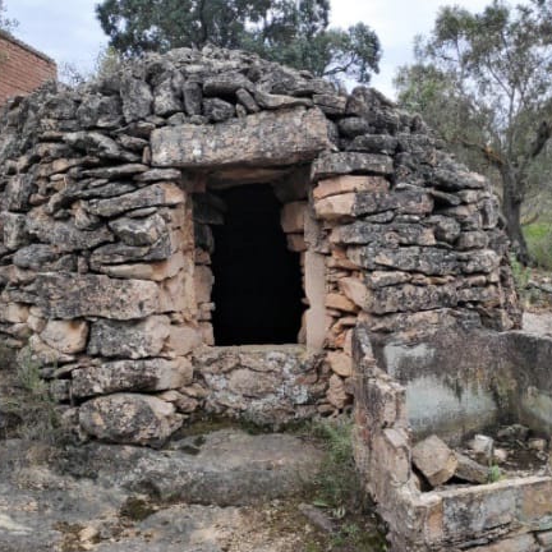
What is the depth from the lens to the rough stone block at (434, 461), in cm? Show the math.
Edge pixels: (418, 441), (450, 479)
Actual span across the line of sight ≈ 31.0 cm
Apparent span = √((450 − 418)² + (479 − 441)²) = 50 px
Focal length ≈ 590 px
Depth = focal length × actual span / apparent span = 590 × 31.0 / 50 = 365.8 cm
